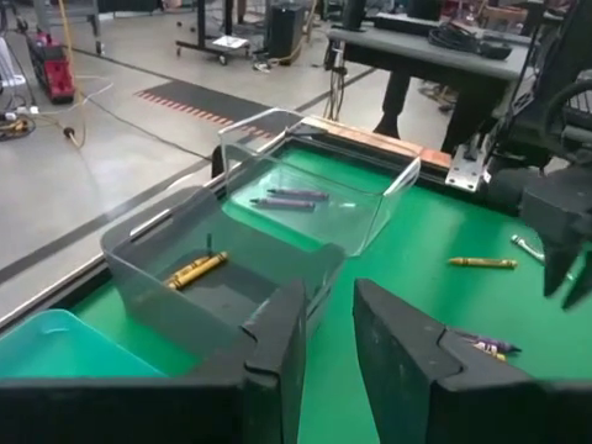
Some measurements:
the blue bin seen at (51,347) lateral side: left
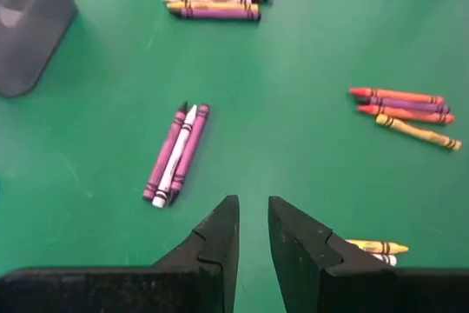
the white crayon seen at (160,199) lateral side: left
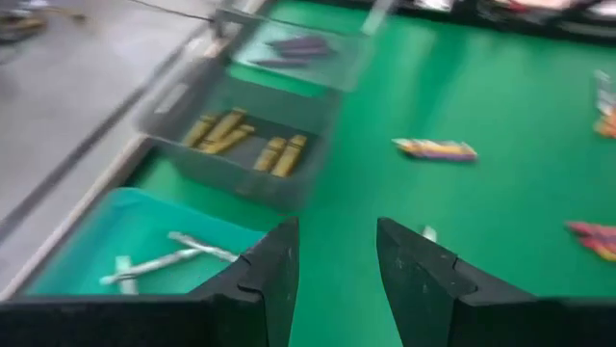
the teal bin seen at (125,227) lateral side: left
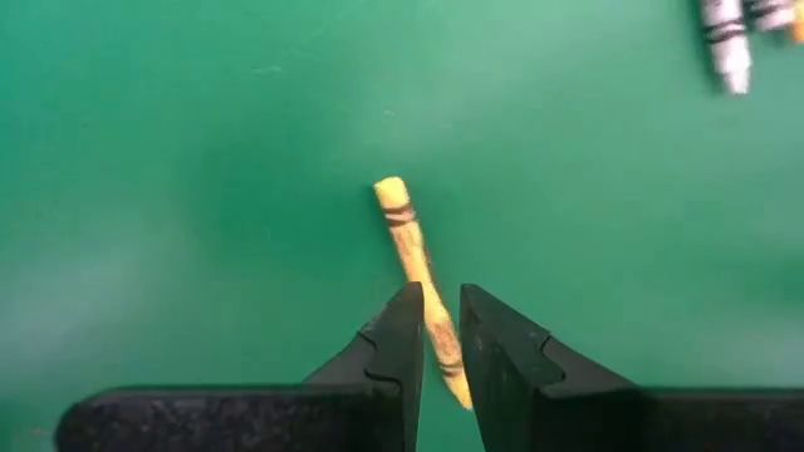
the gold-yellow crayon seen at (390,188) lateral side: left
